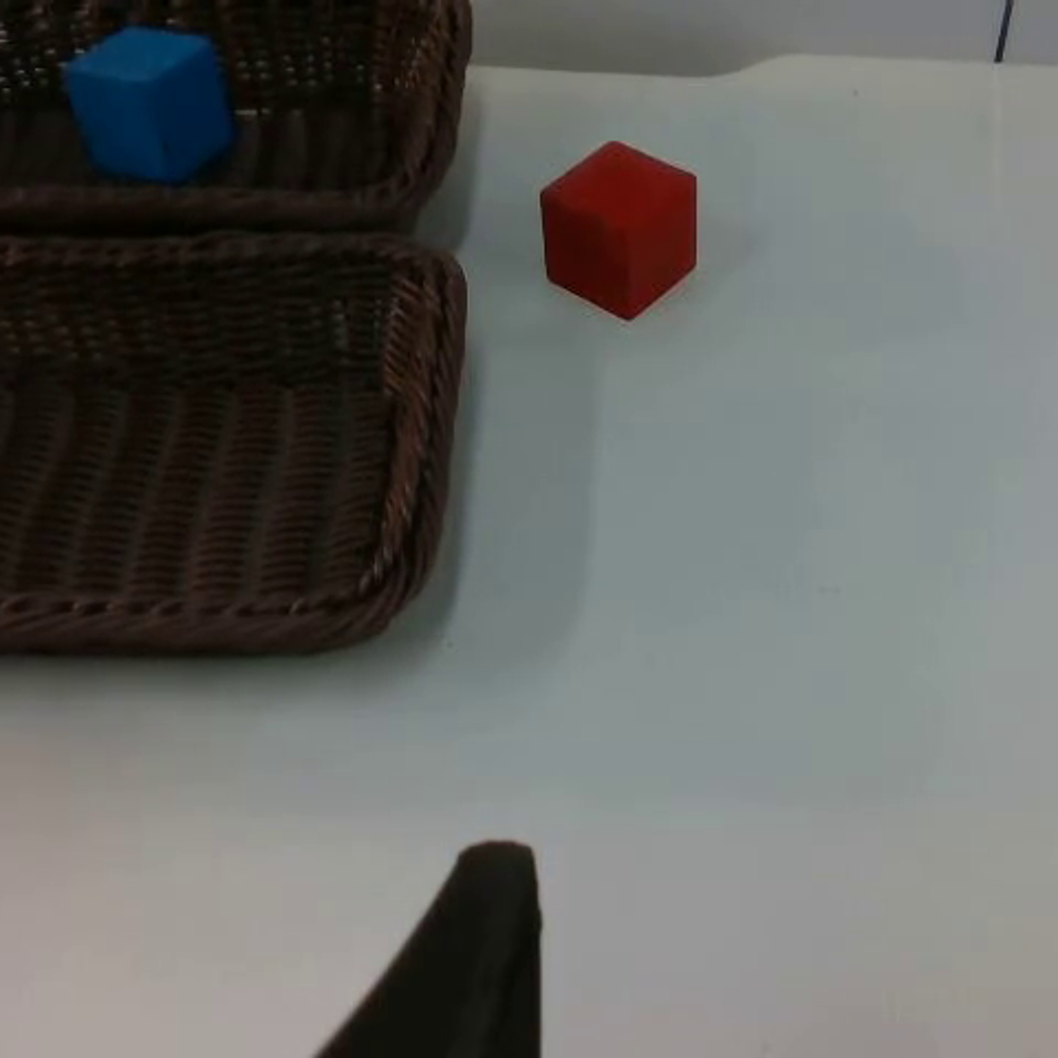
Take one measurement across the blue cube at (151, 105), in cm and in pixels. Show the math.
Real size ≈ 6.8 cm
Endpoints: (83, 131), (222, 80)
Apparent size = sqrt((222 - 83)^2 + (131 - 80)^2) = 148 px
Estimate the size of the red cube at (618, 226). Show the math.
Real size ≈ 7.6 cm
Endpoints: (545, 190), (693, 264)
Apparent size = sqrt((693 - 545)^2 + (264 - 190)^2) = 165 px
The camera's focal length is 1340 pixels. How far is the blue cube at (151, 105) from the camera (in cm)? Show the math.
Distance from the camera = focal length * real size / apparent size = 1340 * 6.8 / 148 = 61.6 cm
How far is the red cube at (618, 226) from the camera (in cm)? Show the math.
Distance from the camera = focal length * real size / apparent size = 1340 * 7.6 / 165 = 61.7 cm
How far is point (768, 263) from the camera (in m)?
0.62
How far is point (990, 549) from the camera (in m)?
0.50
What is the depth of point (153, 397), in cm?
55.2
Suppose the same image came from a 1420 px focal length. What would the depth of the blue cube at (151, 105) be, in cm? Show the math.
Distance from the camera = focal length * real size / apparent size = 1420 * 6.8 / 148 = 65.2 cm
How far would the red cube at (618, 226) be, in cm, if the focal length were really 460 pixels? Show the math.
Distance from the camera = focal length * real size / apparent size = 460 * 7.6 / 165 = 21.2 cm
